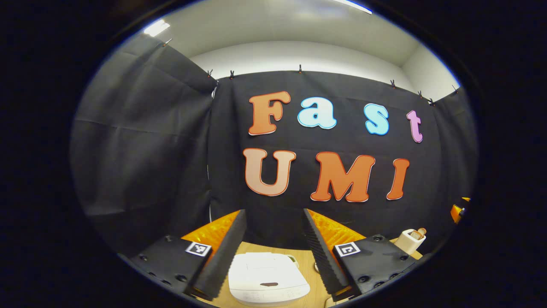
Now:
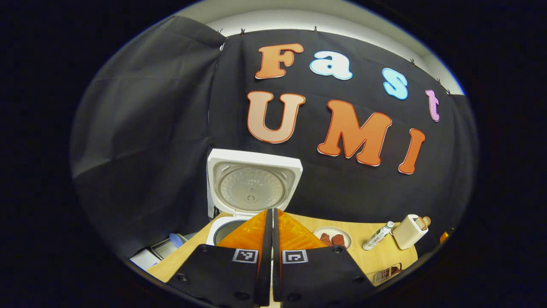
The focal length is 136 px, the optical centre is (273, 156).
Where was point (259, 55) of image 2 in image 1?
[250, 106]
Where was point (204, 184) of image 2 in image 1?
hidden
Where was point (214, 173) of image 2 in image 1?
hidden
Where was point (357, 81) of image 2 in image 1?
[341, 127]
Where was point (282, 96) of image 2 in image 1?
[275, 154]
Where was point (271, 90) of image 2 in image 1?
[264, 147]
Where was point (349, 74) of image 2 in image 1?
[334, 122]
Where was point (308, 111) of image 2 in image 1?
[299, 165]
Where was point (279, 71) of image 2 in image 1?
[270, 126]
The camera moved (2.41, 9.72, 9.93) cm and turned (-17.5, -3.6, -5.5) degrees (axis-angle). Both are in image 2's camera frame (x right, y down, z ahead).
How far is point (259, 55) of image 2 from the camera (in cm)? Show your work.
Same point in image 1: (250, 106)
Lens distortion: too large to triangulate
Estimated depth ≈ 64.0 cm
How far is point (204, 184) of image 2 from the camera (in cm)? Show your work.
Same point in image 1: hidden, so can't triangulate
Estimated depth ≈ 94.5 cm
